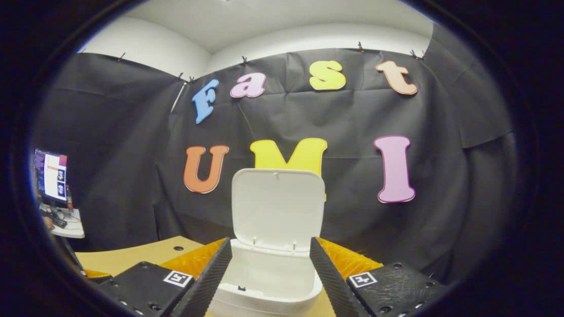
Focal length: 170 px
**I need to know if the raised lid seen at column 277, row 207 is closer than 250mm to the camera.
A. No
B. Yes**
A

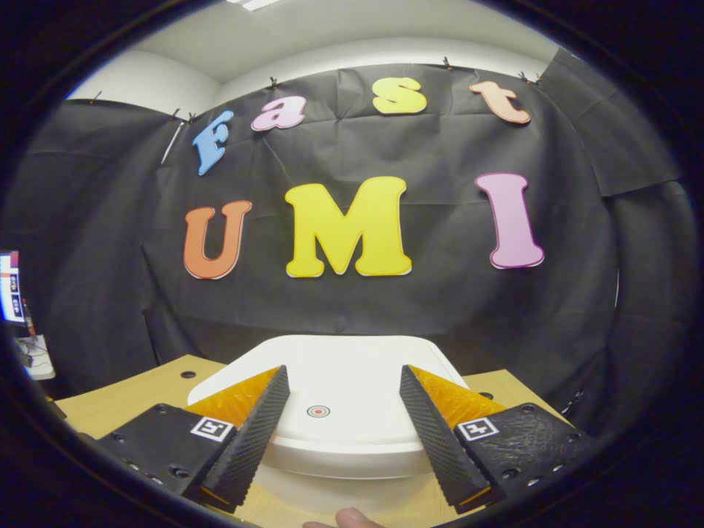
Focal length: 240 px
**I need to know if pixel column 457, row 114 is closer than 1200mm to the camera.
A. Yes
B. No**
A

